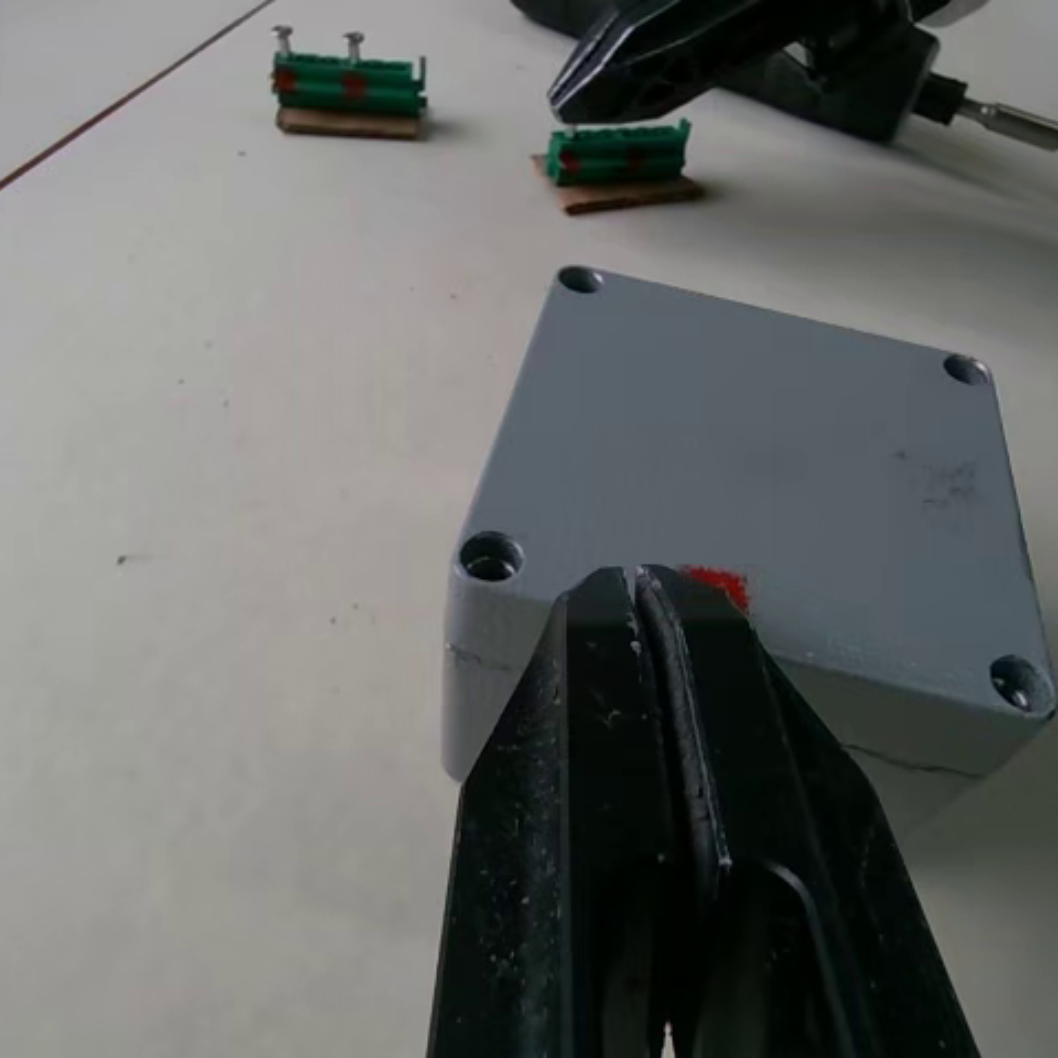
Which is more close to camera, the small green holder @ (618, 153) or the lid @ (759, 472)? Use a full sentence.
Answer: Depth-wise, of the small green holder @ (618, 153) and the lid @ (759, 472), the nearer is the lid.
